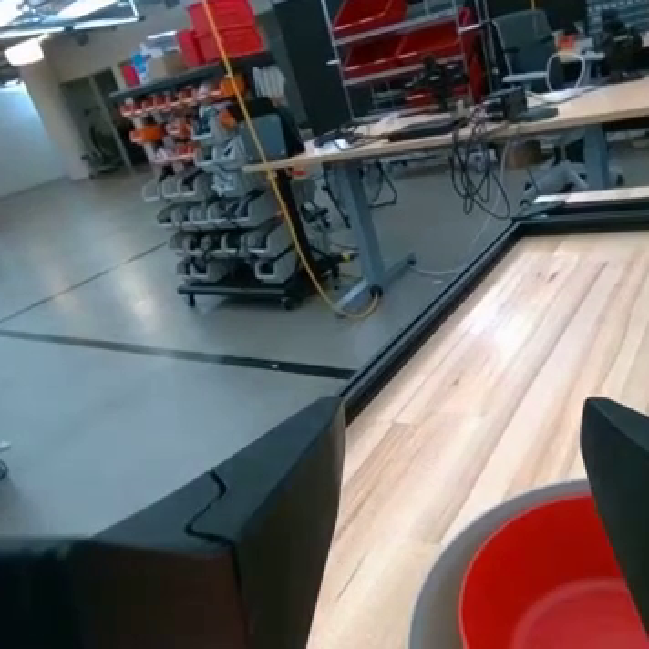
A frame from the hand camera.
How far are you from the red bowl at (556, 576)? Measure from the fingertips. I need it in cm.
The red bowl at (556, 576) lies roughly 20.7 centimetres from the fingertips.
